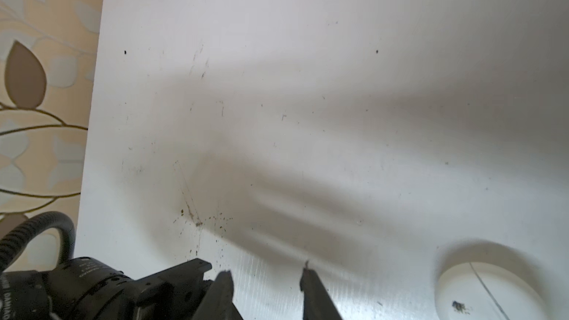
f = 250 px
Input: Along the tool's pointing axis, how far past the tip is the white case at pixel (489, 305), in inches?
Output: about 0.7 in
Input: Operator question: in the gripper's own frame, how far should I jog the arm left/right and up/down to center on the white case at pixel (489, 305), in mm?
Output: right by 121 mm; down by 45 mm
